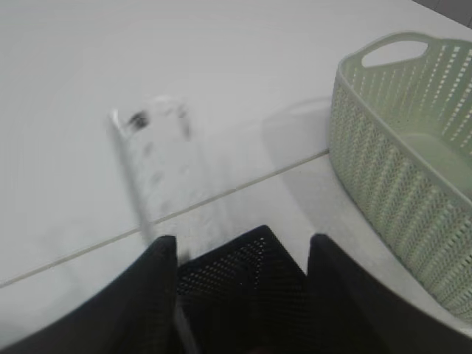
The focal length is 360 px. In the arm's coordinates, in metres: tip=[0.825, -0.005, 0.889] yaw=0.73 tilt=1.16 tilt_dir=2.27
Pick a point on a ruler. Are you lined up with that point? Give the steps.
Ruler: pixel (158, 172)
Spot straight below the gripper: below the picture
Error right in the picture ≈ -0.062 m
Error up in the picture ≈ 0.154 m
Picture right, in the arm's axes = (cos(yaw), sin(yaw)) = (cos(0.73), sin(0.73)) = (0.745, 0.667)
Picture up, in the arm's axes = (-sin(yaw), cos(yaw)) = (-0.667, 0.745)
Move = error right × picture right + error up × picture up = -0.062 × (0.745, 0.667) + 0.154 × (-0.667, 0.745) = (-0.149, 0.073) m
New position = tip + move = (0.825, -0.005) + (-0.149, 0.073) = (0.676, 0.068) m
Length of the move = √((-0.149)² + 0.073²) = 0.166 m
Lined up (within 0.02 m)? 0.166 ≥ 0.02, so no
